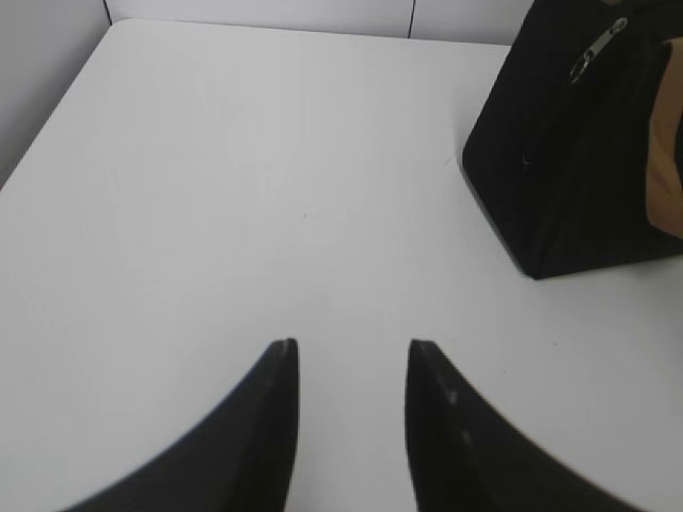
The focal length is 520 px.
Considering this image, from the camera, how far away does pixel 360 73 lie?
0.604 meters

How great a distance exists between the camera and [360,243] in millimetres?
423

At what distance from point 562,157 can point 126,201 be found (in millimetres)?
340

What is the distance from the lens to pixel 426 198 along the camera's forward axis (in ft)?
1.523

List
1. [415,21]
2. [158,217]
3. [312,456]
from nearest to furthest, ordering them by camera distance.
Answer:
1. [312,456]
2. [158,217]
3. [415,21]

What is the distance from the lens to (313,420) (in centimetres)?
32.1

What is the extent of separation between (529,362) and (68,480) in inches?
11.40

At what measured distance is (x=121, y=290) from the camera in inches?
14.88

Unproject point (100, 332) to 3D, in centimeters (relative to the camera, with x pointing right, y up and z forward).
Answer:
(-16.4, -6.1, 35.4)

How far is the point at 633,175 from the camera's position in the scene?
1.138 ft

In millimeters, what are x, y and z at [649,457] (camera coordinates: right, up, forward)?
(183, -130, 318)

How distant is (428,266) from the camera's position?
41.1 cm

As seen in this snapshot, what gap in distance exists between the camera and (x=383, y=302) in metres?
0.384

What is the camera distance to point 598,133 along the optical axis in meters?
0.323

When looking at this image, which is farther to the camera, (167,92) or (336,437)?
(167,92)

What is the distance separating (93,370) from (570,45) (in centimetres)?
36.2

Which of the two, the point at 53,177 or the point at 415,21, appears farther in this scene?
the point at 415,21

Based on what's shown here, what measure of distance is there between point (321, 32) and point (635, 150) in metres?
0.449

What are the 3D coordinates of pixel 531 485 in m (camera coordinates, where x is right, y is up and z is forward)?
(0.023, -0.030, 0.064)

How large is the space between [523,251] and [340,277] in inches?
5.62

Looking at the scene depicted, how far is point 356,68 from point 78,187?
1.080 feet

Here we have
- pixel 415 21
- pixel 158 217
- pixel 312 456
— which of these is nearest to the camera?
pixel 312 456

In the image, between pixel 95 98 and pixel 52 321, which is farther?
pixel 95 98
